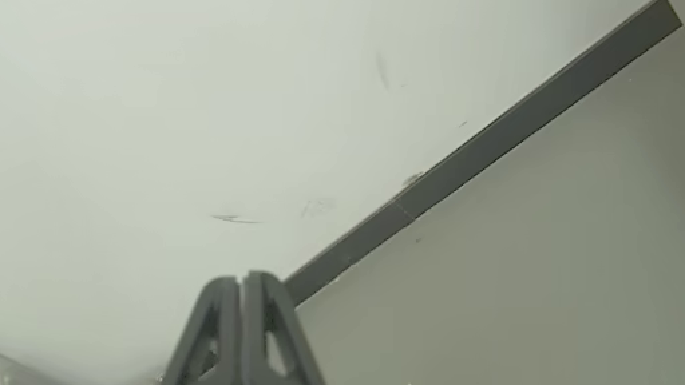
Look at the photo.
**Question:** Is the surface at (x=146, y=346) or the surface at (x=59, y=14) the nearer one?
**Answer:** the surface at (x=59, y=14)

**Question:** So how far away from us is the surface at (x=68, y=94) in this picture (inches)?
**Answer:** roughly 27.3 inches

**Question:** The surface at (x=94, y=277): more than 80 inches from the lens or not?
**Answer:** no

